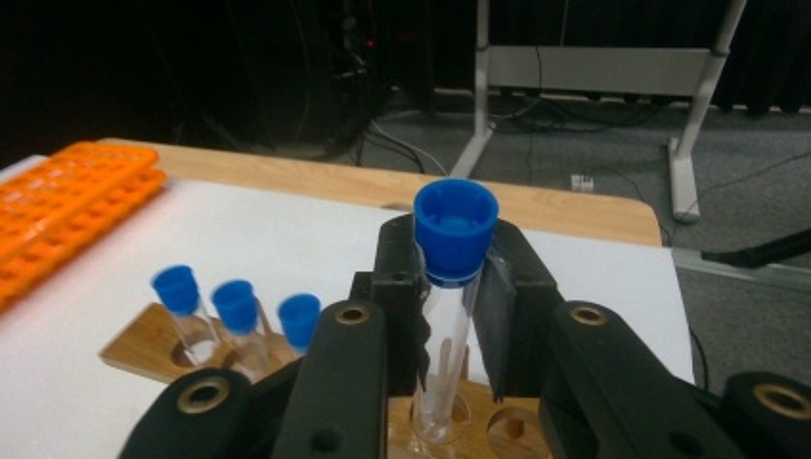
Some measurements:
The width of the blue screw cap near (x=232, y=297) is 1.3 centimeters.
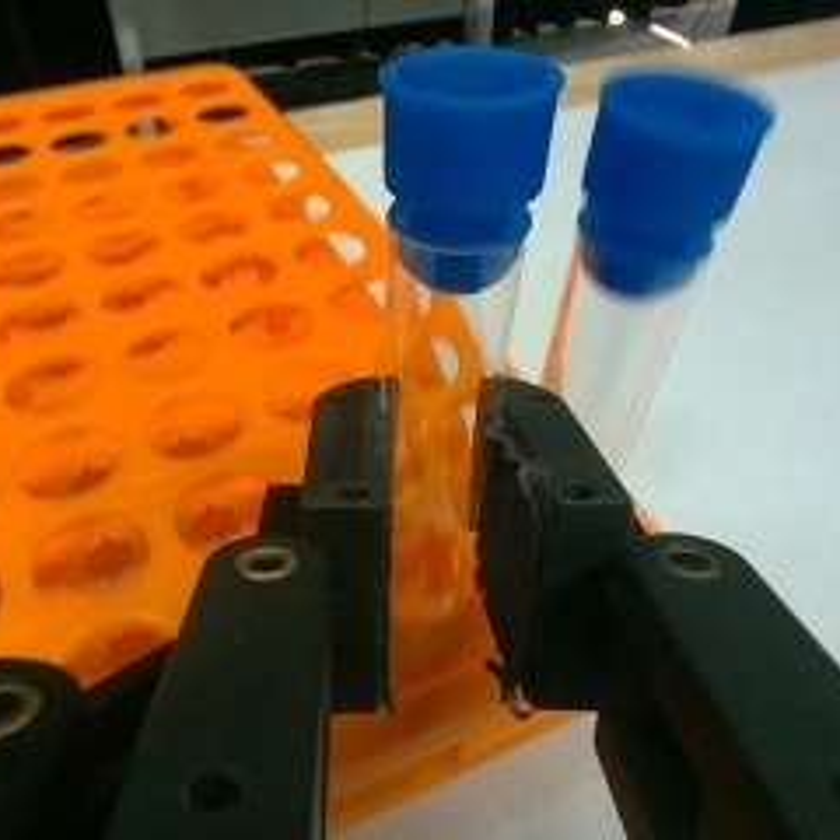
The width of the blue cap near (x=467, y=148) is 1.2 centimeters.
